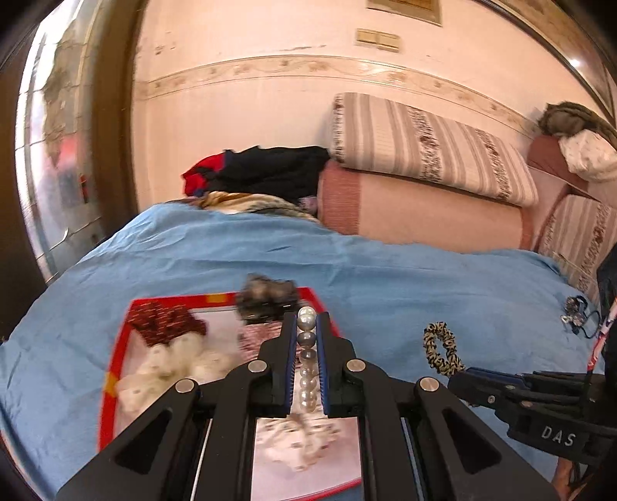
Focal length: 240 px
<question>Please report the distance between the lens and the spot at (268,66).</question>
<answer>Looks like 67.2 cm.</answer>
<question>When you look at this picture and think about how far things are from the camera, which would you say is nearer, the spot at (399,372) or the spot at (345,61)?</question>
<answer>The spot at (399,372).</answer>
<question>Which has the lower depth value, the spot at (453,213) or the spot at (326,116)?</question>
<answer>The spot at (453,213), it seems.</answer>
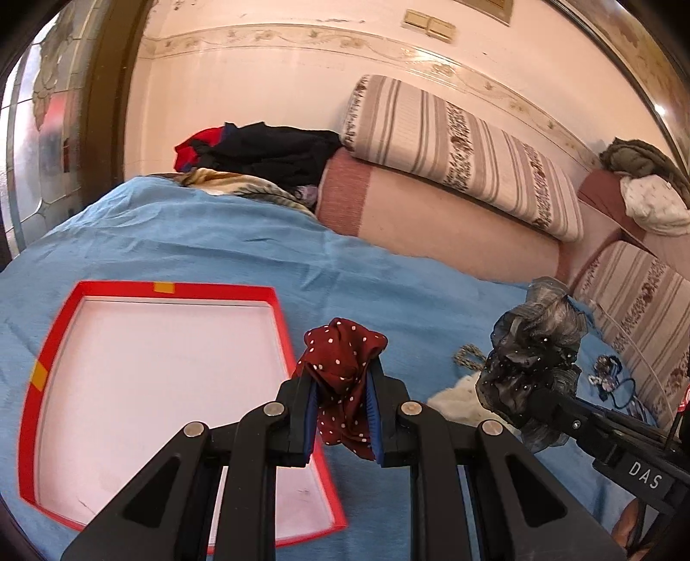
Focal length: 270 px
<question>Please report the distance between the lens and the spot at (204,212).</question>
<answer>Looks like 45.6 cm.</answer>
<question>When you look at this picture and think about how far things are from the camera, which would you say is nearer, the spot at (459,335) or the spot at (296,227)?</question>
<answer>The spot at (459,335).</answer>
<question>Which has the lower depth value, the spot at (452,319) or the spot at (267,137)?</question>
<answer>The spot at (452,319), it seems.</answer>
